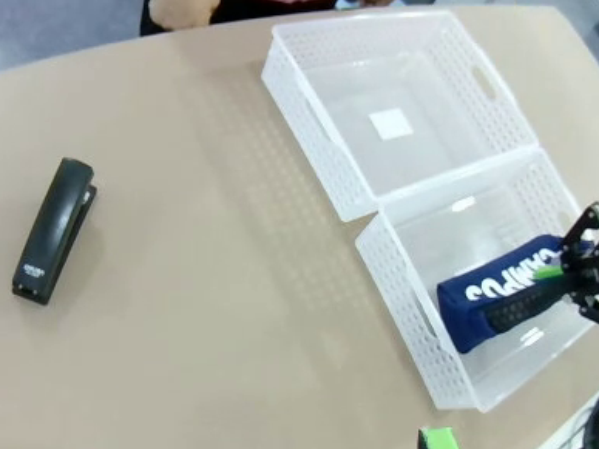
The real-world length of the stapler at pixel [54, 229] comes to approximately 120 mm.
For the pouch at pixel [497, 290] versus the stapler at pixel [54, 229], closer to the camera is the stapler.
The breadth of the stapler at pixel [54, 229] is about 36 mm.
In the real scene, the pouch at pixel [497, 290] and the stapler at pixel [54, 229] are separated by 409 mm, point to point.
